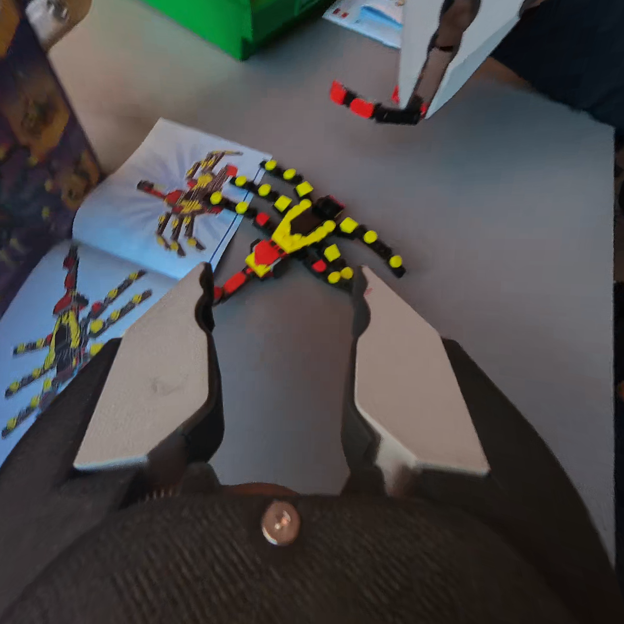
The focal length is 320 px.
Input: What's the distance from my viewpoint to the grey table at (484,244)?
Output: 10.6 in
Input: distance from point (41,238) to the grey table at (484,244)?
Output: 12.4 in
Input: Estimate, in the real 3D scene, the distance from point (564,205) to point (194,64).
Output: 14.1 in
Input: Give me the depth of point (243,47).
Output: 11.1 in
